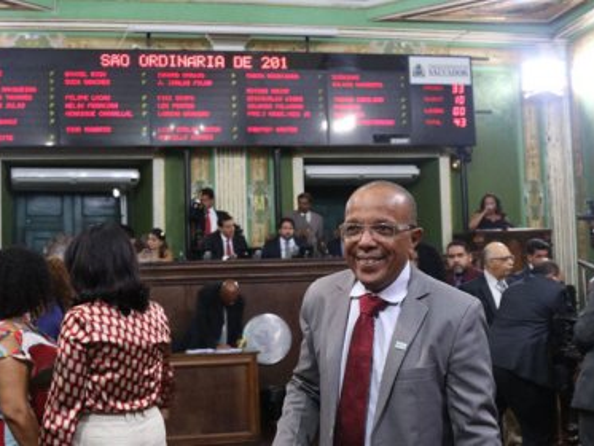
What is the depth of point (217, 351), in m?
5.20
